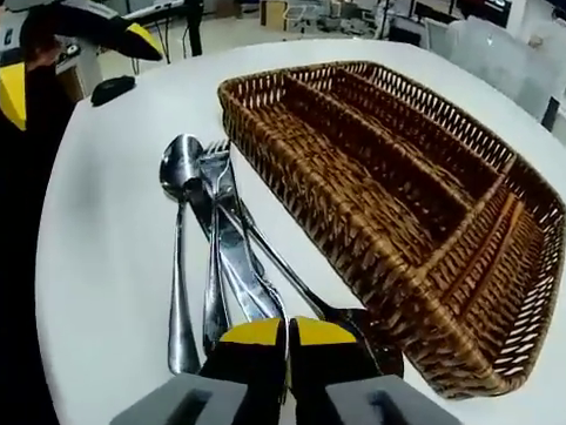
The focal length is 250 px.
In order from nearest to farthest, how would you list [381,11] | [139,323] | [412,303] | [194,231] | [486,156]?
[412,303], [139,323], [194,231], [486,156], [381,11]

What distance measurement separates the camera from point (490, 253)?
0.527ft

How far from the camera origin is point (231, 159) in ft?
0.78

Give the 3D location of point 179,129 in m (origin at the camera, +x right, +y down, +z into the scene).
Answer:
(-0.128, -0.101, 0.275)

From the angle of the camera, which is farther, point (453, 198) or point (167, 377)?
point (453, 198)

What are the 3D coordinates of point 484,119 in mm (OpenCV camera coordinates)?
(402, -184, 347)

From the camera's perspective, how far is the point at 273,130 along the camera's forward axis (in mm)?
258

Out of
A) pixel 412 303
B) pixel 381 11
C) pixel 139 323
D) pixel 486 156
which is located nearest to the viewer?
pixel 412 303

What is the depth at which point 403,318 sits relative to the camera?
0.391 feet

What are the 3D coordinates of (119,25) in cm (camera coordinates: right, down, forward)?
(-14.8, -16.6, 13.7)

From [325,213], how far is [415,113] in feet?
0.58

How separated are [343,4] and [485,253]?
224.33 inches

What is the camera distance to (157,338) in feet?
0.43

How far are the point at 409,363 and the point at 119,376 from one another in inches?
7.38

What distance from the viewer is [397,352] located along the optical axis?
0.12 m

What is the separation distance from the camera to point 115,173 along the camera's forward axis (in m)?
0.23

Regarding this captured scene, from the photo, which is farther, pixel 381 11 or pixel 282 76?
pixel 381 11

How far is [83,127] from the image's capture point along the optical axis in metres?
0.30

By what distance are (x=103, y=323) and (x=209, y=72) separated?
440mm

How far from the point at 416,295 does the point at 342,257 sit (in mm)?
58

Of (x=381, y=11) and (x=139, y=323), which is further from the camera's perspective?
(x=381, y=11)

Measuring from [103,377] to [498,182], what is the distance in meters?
0.34

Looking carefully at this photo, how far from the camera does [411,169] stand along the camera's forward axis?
17.3cm
